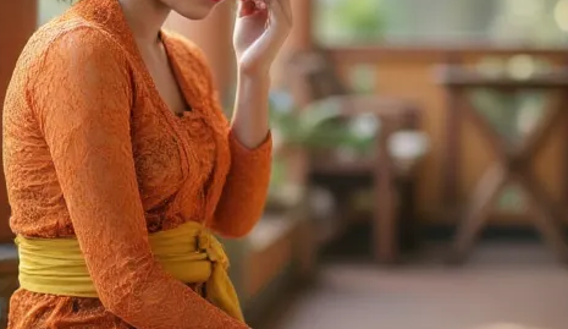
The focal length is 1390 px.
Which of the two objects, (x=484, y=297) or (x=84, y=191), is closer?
(x=84, y=191)

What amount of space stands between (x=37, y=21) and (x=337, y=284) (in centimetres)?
349

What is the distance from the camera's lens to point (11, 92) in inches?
84.4

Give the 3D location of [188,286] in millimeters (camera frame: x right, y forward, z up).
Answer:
(-147, 2144, -188)

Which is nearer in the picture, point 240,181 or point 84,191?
point 84,191

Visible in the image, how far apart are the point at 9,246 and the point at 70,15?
780 mm

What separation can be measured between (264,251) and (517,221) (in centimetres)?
298

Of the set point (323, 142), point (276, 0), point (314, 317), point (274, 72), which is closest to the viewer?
point (276, 0)

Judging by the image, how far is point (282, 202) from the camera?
625 cm

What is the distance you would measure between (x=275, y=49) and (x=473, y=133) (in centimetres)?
556

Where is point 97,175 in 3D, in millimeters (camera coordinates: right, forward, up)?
(-266, 1971, -16)

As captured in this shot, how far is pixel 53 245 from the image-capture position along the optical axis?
2.16m

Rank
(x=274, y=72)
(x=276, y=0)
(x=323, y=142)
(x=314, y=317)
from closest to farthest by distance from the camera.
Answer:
(x=276, y=0), (x=314, y=317), (x=323, y=142), (x=274, y=72)

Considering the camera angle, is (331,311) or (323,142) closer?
(331,311)

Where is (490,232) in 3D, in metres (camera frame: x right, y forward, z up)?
(1.15, 7.84, -0.38)

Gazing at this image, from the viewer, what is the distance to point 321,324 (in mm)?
5099

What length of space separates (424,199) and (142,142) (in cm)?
584

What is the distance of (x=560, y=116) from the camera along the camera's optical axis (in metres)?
6.74

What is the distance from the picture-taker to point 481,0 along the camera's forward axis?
10000mm

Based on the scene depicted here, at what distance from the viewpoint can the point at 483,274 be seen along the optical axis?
21.5 feet

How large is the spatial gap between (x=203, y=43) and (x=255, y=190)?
2.42 m

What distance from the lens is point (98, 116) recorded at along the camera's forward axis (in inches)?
78.5

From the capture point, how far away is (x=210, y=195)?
7.77 feet
